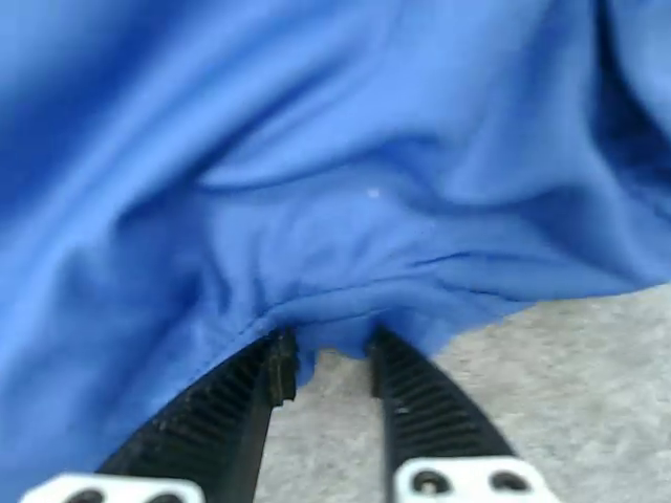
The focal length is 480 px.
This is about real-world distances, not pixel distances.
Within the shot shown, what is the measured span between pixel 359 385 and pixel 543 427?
0.164 feet

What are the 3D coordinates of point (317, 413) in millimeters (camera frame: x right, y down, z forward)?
(-2, 42, 120)

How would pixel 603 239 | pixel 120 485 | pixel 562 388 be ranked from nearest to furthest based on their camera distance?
pixel 120 485 < pixel 603 239 < pixel 562 388

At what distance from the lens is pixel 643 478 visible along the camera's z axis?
0.131 metres

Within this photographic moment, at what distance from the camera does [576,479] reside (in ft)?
0.428

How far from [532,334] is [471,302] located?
1.7 centimetres

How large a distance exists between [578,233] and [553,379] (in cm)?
3.9

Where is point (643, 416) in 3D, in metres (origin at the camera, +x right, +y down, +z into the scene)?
(0.082, 0.043, 0.122)

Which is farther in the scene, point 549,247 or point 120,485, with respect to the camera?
point 549,247

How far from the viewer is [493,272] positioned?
0.345 feet

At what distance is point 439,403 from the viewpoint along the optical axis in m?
0.092

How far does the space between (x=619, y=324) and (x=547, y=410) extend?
1.10 inches

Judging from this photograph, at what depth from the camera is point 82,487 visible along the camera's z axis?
0.072 metres

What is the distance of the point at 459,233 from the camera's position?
10.3cm

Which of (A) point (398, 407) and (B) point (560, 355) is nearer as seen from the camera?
(A) point (398, 407)

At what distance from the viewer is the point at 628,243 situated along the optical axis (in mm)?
97

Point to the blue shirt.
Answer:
(367, 189)

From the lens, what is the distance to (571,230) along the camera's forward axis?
0.324ft
